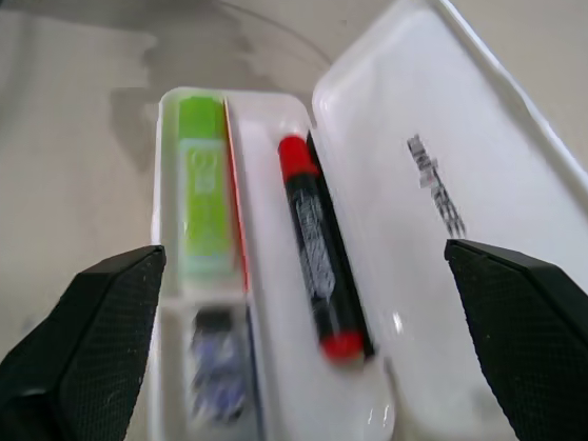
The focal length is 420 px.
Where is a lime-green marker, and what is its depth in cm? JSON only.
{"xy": [206, 245], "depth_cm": 18.0}
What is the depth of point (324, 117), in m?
0.236
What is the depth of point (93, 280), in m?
0.074
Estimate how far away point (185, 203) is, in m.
0.191
